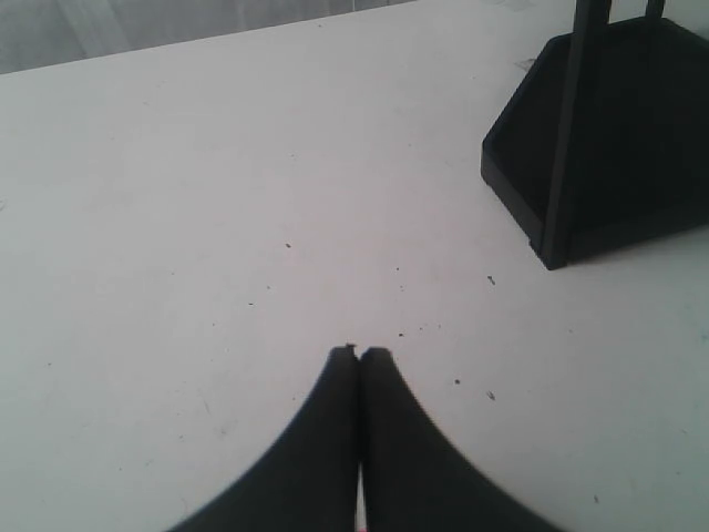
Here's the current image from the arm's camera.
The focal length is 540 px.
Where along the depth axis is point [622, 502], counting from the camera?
23.4 centimetres
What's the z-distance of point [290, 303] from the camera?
34.5 centimetres
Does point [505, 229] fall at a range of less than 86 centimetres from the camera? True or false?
True
